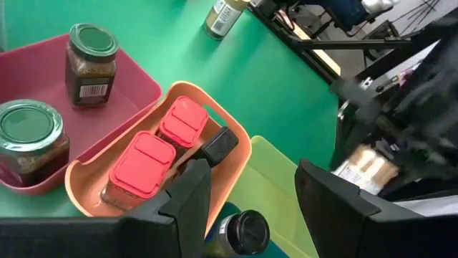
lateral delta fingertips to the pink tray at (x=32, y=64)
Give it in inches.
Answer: left: 9.3
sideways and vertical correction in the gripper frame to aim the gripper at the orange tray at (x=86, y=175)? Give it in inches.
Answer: left: 6.5, then down: 2.9
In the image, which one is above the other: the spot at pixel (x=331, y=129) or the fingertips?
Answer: the spot at pixel (x=331, y=129)
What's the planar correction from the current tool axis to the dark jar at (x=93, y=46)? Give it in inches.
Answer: left: 6.0, then up: 2.2
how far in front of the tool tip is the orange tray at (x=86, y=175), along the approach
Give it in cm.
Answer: 11.8
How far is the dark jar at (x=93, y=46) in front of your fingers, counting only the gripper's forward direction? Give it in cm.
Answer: 15.2
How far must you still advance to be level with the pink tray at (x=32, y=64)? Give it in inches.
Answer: 6.8
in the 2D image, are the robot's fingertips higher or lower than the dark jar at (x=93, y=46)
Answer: lower
